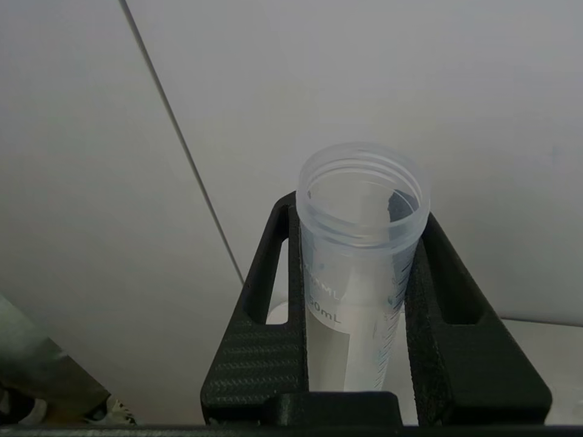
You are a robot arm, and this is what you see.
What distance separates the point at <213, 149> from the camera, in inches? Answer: 12.8 in
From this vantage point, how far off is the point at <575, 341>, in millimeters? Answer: 324 mm
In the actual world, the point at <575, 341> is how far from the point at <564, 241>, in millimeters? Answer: 106 mm
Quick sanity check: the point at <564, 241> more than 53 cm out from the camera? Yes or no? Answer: No
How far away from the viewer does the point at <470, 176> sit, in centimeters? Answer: 27.3 cm
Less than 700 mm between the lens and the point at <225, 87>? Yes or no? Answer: Yes
